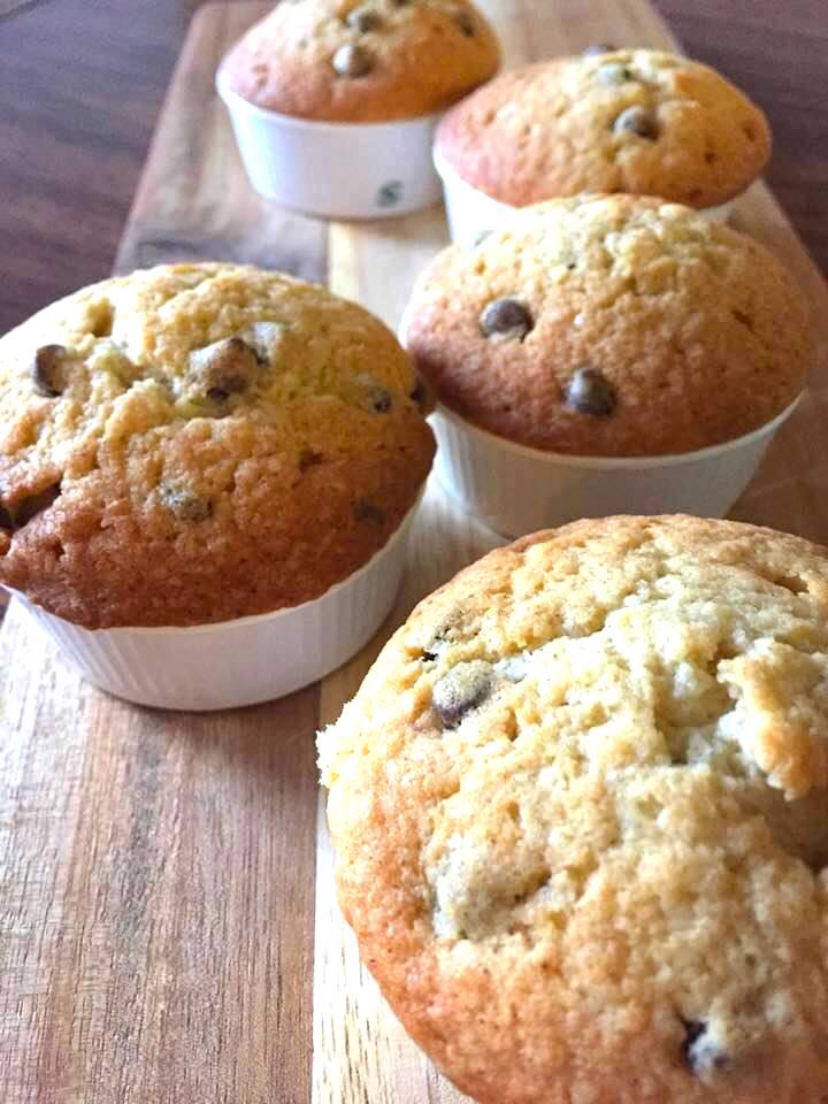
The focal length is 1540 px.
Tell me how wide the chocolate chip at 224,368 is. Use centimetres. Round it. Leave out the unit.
1
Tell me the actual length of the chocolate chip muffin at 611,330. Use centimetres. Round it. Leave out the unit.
7
